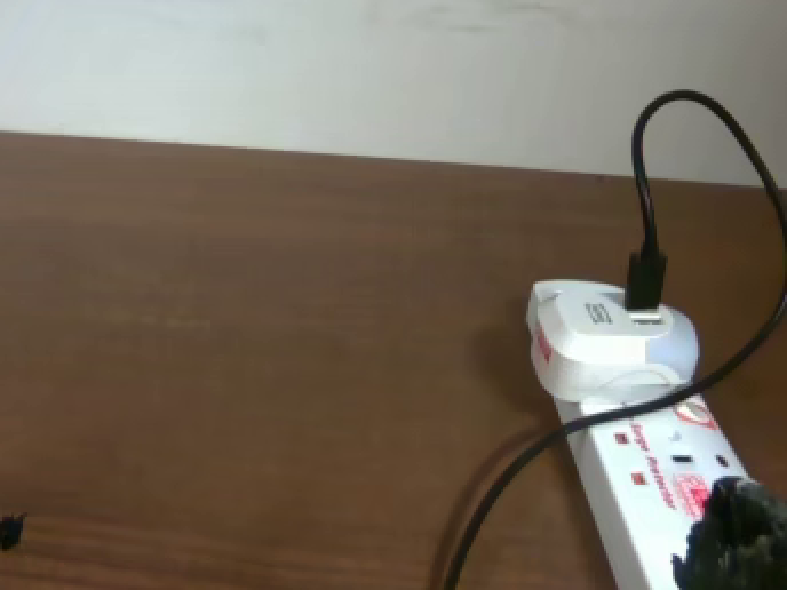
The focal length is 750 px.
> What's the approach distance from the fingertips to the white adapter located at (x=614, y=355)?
20.6 cm.
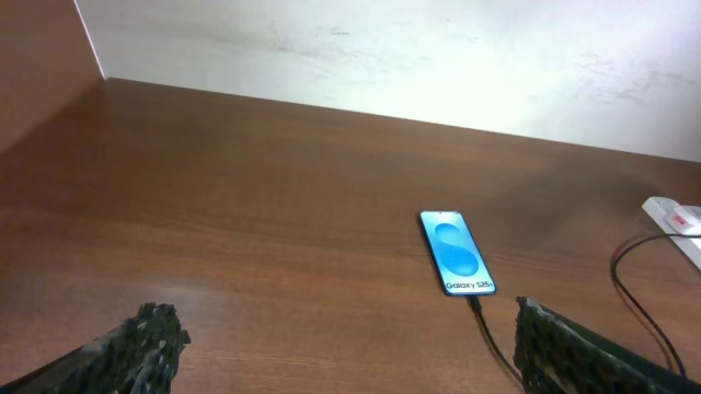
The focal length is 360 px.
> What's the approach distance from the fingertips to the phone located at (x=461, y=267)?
34.3 cm.
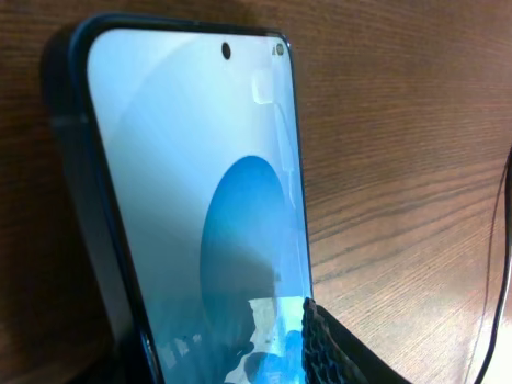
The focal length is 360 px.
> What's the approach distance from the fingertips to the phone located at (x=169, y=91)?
0.6 cm.
